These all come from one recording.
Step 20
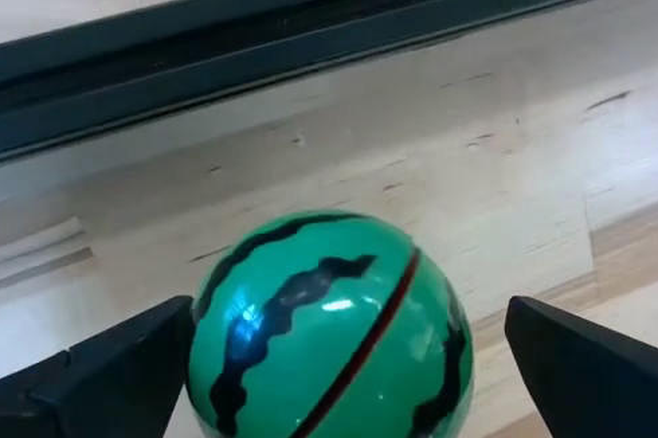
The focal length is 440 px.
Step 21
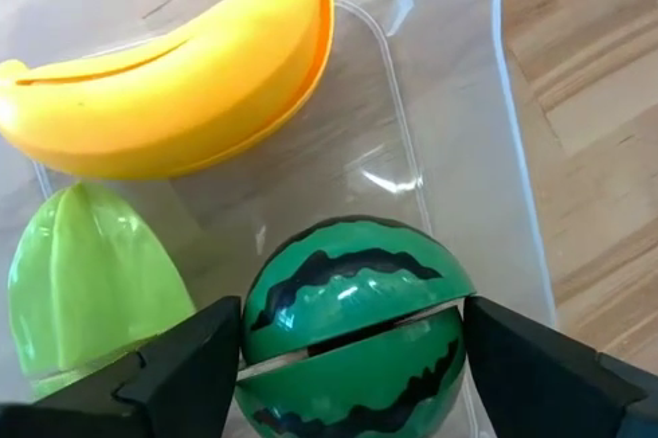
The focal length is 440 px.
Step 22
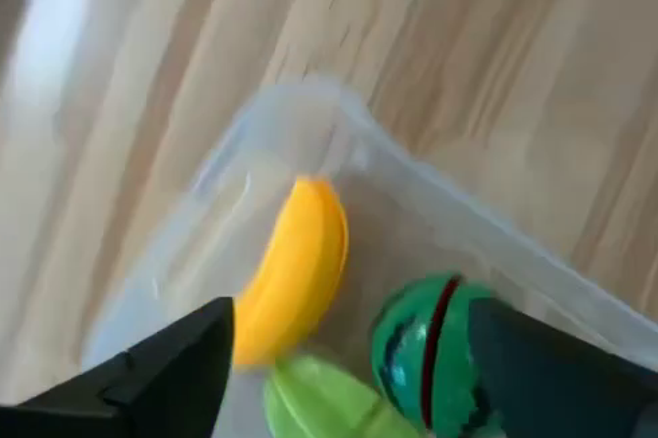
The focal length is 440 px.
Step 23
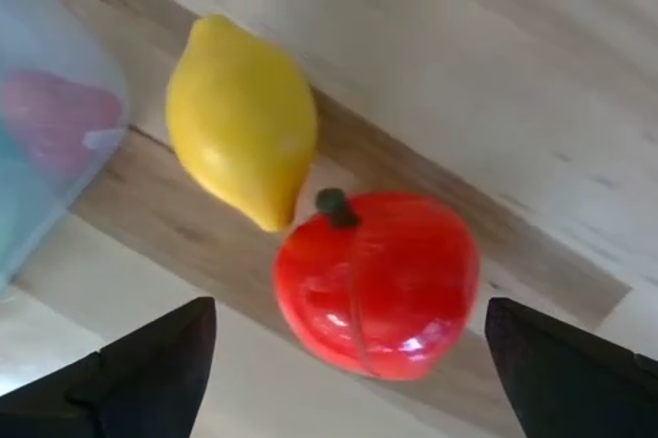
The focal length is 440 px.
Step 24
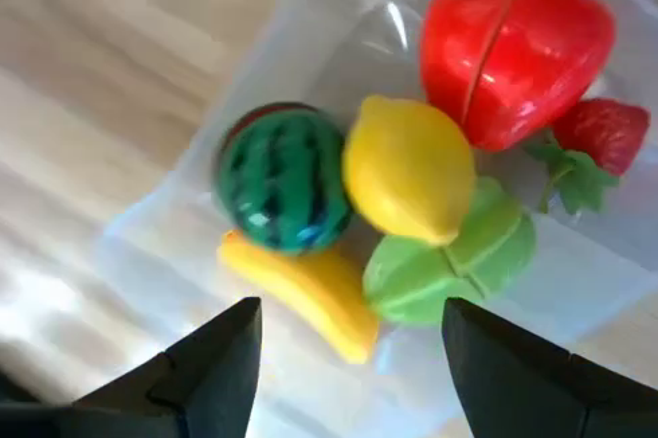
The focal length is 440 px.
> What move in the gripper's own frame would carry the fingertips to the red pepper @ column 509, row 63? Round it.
Right 5cm, up 6cm, forward 4cm
